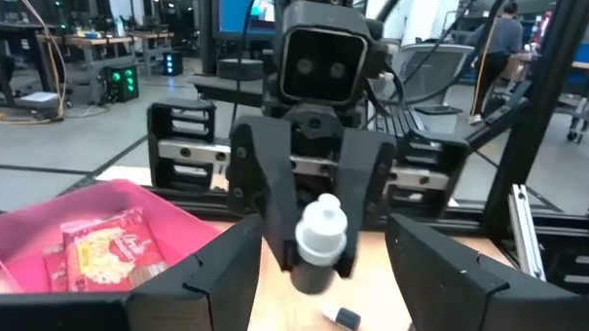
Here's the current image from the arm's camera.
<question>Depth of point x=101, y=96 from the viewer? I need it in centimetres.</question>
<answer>I'd say 406 centimetres.</answer>
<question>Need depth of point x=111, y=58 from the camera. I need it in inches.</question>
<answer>Around 172 inches.</answer>
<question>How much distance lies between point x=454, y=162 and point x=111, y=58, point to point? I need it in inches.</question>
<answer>That's roughly 203 inches.</answer>
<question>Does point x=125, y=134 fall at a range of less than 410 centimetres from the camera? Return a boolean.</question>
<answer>true</answer>
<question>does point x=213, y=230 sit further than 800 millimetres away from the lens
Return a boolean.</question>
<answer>false</answer>
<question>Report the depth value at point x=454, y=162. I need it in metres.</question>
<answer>0.19 metres or so.</answer>
